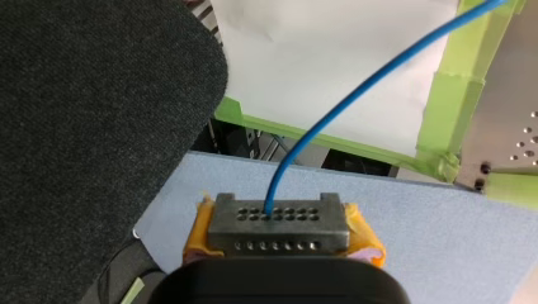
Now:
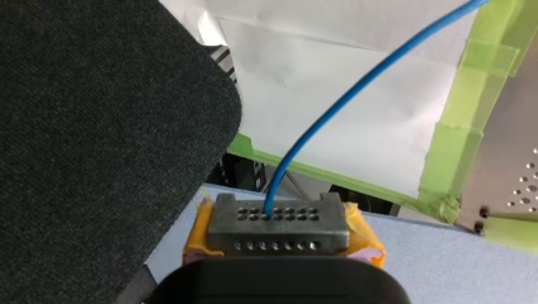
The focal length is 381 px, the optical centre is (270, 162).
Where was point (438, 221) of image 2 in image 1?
[437, 180]
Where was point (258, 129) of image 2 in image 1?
[246, 91]
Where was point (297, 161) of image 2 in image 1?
[290, 125]
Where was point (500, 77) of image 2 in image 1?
[505, 16]
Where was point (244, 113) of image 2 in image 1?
[230, 74]
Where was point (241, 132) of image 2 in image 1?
[228, 95]
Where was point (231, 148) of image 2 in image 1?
[219, 113]
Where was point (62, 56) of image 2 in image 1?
[27, 11]
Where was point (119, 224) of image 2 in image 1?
[100, 193]
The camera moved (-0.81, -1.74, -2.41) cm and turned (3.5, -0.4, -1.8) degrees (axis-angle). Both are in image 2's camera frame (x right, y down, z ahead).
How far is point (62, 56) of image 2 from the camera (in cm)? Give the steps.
Match in image 1: (27, 11)
Lens distortion: small
With the camera's turn undone = (27, 11) rotated by (-3.5, 0.4, 1.8) degrees = (40, 31)
Disparity in y = 31 − 56 = -25 px
Pixels from centre = 31 − 162 = -131 px
Depth = (focal length × move down − pixels from centre × move ahead) / disparity = (381 × (-1.74) − (-131) × (-2.41)) / (-25) = (-662.94 − 315.71) / (-25) = -978.65 / (-25) = 39.1 cm
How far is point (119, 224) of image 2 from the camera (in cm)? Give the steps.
Match in image 1: (100, 193)
Lens distortion: small
With the camera's turn undone = (100, 193) rotated by (-3.5, 0.4, 1.8) degrees = (101, 211)
Disparity in x = 101 − 119 = -18 px
Pixels from centre = 101 − 270 = -169 px
Depth = (focal length × move right − pixels from centre × move ahead) / disparity = (381 × (-0.81) − (-169) × (-2.41)) / (-18) = (-308.61 − 407.29) / (-18) = -715.9 / (-18) = 39.8 cm
